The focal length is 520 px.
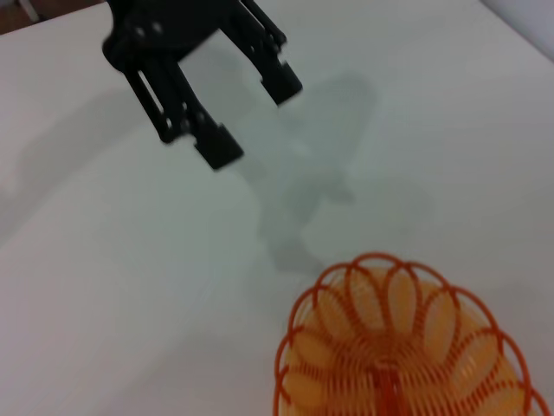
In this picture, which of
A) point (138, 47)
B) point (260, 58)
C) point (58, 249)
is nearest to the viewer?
point (138, 47)

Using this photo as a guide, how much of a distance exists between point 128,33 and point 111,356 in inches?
8.95

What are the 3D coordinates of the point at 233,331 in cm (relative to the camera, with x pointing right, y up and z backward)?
(-3.4, -8.4, -36.2)

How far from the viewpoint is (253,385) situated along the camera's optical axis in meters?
0.34

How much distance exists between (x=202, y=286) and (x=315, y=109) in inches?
7.93

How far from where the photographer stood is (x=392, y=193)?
0.42 metres

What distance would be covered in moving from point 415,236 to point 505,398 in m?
0.14

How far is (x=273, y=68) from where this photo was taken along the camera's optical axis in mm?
277

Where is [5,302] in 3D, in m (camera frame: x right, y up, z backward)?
(-0.202, -0.067, -0.386)

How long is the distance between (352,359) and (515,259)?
0.512 feet

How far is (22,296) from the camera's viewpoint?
387 mm

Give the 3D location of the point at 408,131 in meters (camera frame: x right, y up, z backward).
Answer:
(0.111, 0.069, -0.464)

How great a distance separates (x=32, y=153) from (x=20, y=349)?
188 millimetres

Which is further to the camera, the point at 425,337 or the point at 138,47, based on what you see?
the point at 425,337

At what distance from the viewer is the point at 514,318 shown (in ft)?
1.17

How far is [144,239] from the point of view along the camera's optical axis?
0.41 meters

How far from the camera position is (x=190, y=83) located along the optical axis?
51.6cm

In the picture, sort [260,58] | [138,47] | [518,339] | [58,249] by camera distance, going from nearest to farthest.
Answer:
[138,47]
[260,58]
[518,339]
[58,249]

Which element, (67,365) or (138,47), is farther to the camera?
(67,365)

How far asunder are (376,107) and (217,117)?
14.6 centimetres

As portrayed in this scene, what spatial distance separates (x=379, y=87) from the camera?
498 millimetres

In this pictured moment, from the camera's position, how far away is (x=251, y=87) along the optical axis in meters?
0.51

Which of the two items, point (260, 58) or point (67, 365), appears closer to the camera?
point (260, 58)
